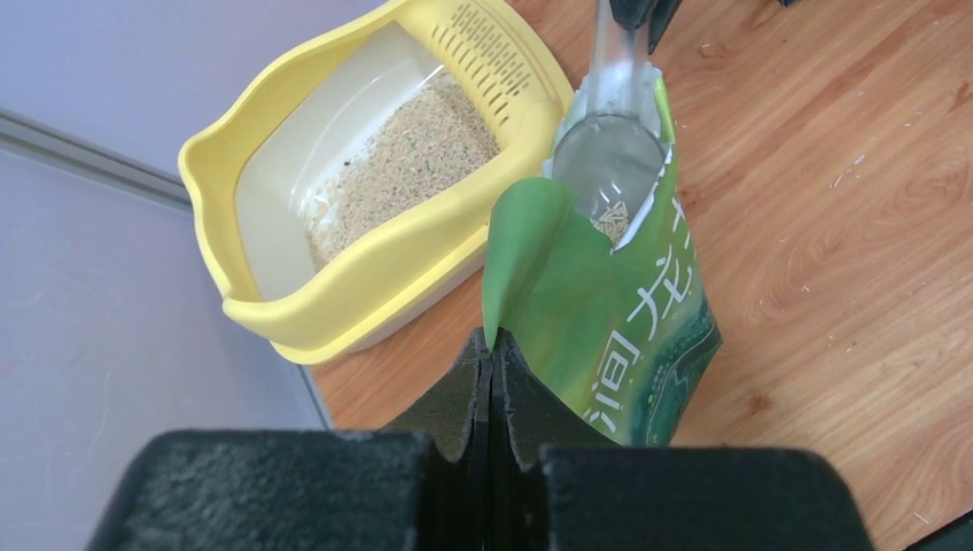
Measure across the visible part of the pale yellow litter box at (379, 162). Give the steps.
Real size ~ 34.2 cm
Edge pixels: (218, 287), (538, 40)
Size in the image = sqrt((538 - 218)**2 + (287 - 40)**2) = 404 px
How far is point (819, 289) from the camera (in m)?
0.363
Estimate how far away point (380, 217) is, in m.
0.549
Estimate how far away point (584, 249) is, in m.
0.178
